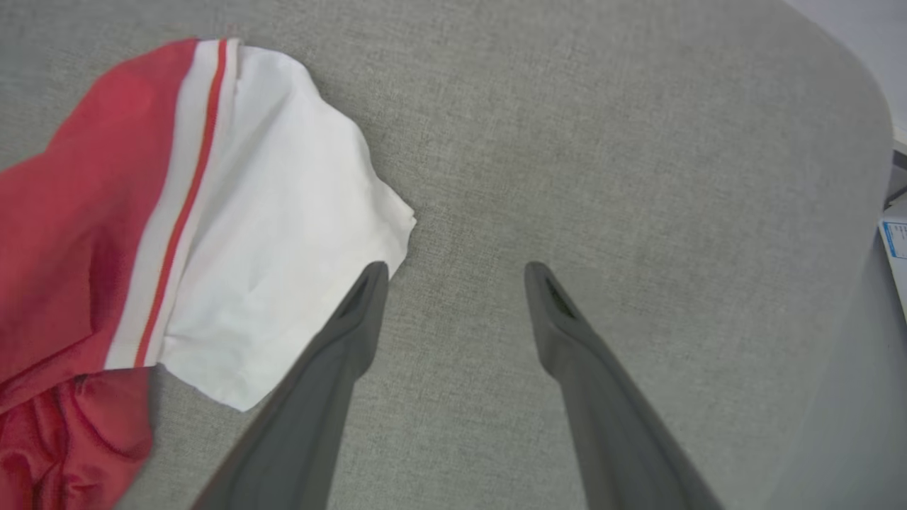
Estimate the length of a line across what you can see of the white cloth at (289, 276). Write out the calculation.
Actual span ≈ 14.1 cm
Edge pixels: (259, 401), (332, 107)
Apparent span = sqrt((332 - 259)^2 + (401 - 107)^2) = 303 px
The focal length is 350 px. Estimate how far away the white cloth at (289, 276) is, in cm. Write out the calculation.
Depth = focal length * actual span / apparent span = 350 * 14.1 / 303 = 16.3 cm
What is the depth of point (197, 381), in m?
0.160
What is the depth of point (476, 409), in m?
0.177
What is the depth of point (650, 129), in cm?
17.2
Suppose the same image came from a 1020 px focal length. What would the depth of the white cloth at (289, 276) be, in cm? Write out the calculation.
Depth = focal length * actual span / apparent span = 1020 * 14.1 / 303 = 47.5 cm
